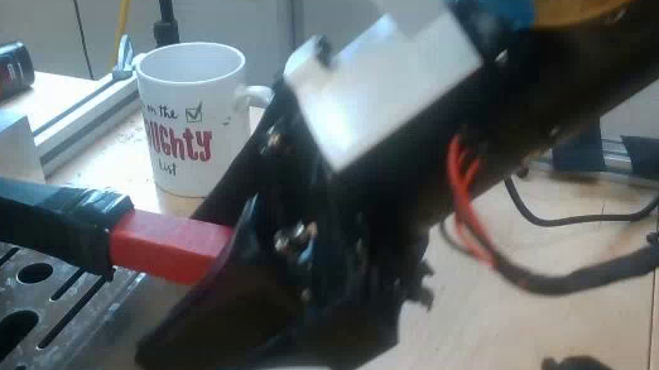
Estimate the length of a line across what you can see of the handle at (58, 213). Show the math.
Actual size ≈ 2.8 cm
Endpoints: (46, 254), (67, 185)
Size in pixels = √((67 - 46)² + (254 - 185)²) = 72 px
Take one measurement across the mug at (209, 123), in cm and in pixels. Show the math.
Actual size ≈ 8.0 cm
Endpoints: (145, 134), (249, 117)
Size in pixels = √((249 - 145)² + (134 - 117)²) = 105 px
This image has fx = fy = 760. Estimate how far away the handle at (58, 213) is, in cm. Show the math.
Depth = focal length × actual size / size in pixels = 760 × 2.8 / 72 = 29.6 cm
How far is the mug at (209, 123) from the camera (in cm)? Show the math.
Depth = focal length × actual size / size in pixels = 760 × 8.0 / 105 = 57.9 cm
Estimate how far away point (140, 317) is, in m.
0.40
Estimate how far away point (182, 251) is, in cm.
27.3
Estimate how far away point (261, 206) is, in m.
0.24
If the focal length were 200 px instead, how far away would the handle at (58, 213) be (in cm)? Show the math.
Depth = focal length × actual size / size in pixels = 200 × 2.8 / 72 = 7.8 cm
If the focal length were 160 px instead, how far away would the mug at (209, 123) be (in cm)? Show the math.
Depth = focal length × actual size / size in pixels = 160 × 8.0 / 105 = 12.2 cm
